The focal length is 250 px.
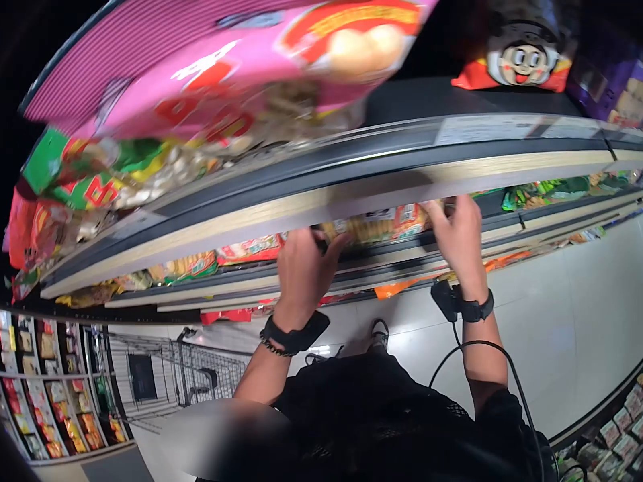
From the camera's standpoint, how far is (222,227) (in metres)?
0.184

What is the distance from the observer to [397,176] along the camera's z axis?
161mm

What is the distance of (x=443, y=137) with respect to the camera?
14.7 centimetres

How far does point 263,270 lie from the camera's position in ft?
1.504

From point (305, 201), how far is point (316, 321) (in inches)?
9.63

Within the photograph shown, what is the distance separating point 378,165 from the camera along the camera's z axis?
0.166 m

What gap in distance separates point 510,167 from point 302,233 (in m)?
0.244

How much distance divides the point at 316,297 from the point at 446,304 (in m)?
0.200

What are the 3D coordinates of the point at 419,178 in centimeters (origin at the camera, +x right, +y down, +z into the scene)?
(6.8, -4.4, 15.9)

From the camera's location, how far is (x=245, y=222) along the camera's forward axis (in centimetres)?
18.0

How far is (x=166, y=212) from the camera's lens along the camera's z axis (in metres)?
0.203

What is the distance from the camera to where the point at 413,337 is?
5.058 feet

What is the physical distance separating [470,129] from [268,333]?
334 mm

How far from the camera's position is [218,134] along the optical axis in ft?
0.325

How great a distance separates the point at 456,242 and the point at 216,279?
435 millimetres

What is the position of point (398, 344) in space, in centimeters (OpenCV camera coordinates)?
(47.3, 64.8, 139.7)

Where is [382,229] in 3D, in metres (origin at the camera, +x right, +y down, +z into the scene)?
(0.091, -0.018, 0.363)
